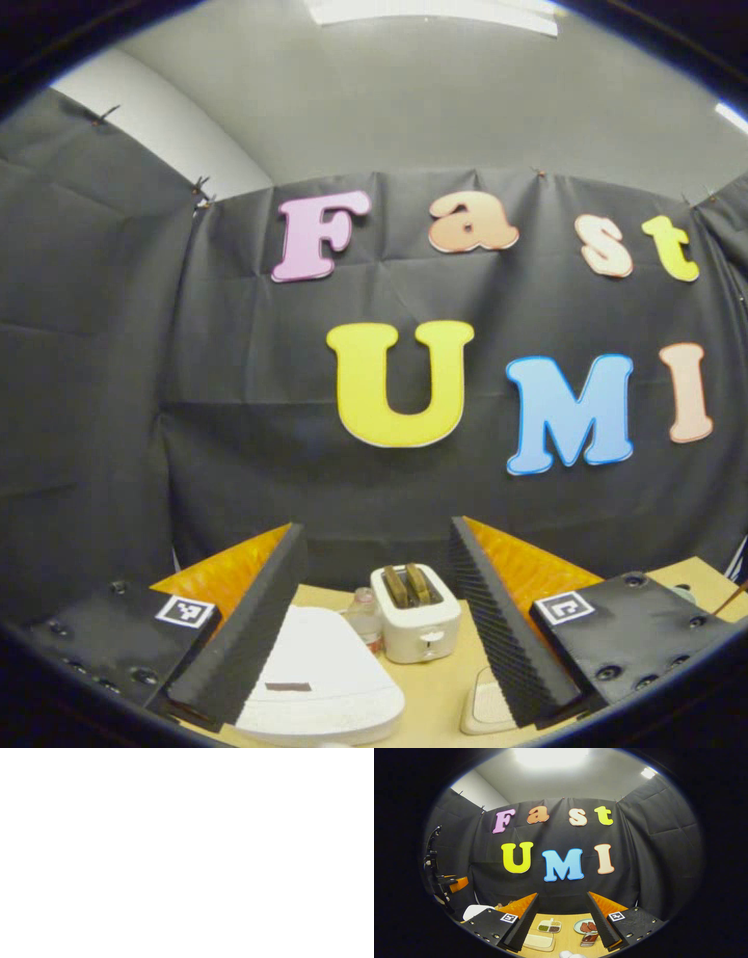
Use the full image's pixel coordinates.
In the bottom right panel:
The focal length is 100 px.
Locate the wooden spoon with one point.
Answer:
(591, 938)

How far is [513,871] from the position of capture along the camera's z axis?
759 mm

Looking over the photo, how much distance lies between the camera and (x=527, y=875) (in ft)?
2.523

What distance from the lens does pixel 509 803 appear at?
6.434 ft

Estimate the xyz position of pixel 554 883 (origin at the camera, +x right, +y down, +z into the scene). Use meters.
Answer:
(-0.059, 0.279, 0.767)

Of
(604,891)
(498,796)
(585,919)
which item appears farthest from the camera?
(498,796)

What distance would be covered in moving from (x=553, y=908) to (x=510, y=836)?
89.4cm

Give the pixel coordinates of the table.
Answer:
(572,937)

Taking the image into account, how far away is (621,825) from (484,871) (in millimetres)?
1622

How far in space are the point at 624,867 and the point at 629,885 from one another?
0.217 m

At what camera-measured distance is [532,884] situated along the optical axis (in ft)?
2.488

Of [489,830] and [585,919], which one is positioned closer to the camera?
[585,919]

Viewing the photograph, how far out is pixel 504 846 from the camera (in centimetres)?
80.0

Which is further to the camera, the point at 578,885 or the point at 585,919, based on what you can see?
the point at 578,885

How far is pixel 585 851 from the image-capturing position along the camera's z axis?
0.817 metres

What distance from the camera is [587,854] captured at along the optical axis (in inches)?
31.99

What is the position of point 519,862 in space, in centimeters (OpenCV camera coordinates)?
(-37.5, 8.2, 78.3)

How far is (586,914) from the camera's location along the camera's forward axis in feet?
2.027

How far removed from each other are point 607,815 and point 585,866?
72.8 centimetres
